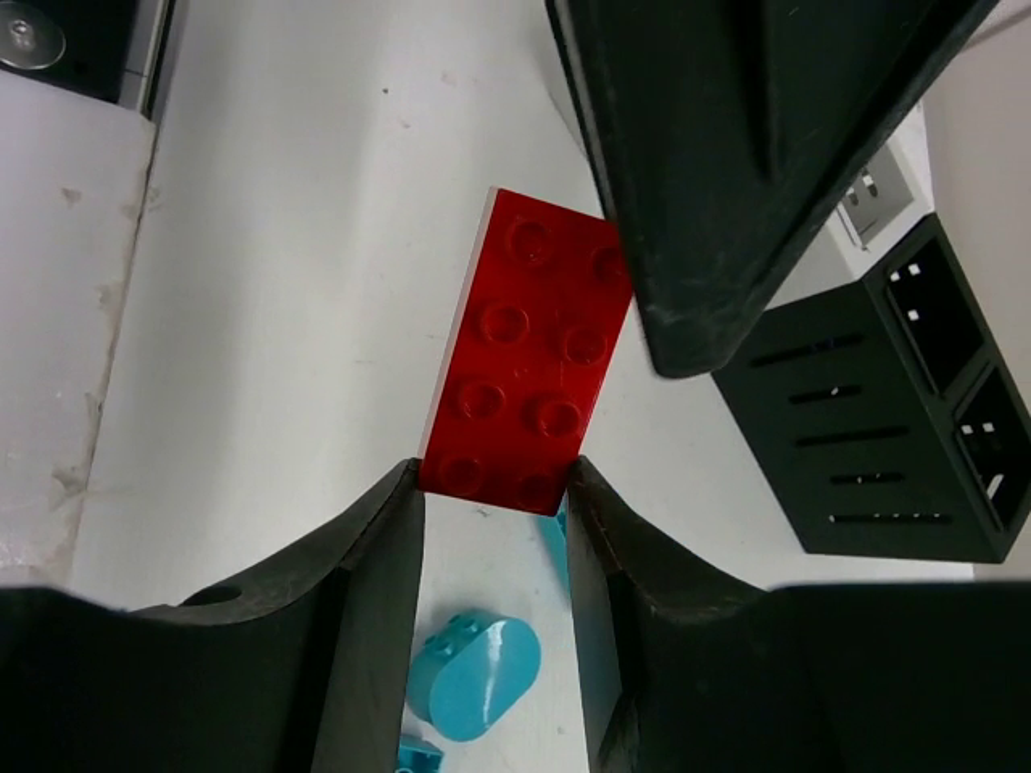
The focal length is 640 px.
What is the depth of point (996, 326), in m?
0.628
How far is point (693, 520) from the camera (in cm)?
42.1
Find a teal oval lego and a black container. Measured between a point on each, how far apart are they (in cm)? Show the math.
Teal oval lego: pixel (471, 672), depth ≈ 29.5 cm
Black container: pixel (872, 395), depth ≈ 36.8 cm
Difference across the image ≈ 26.1 cm
Depth difference = 36.8 - 29.5 = 7.3 cm
Total distance = √(difference across the image² + depth difference²) = √(26.1² + 7.3²) = 27.1 cm
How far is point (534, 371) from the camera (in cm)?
12.8
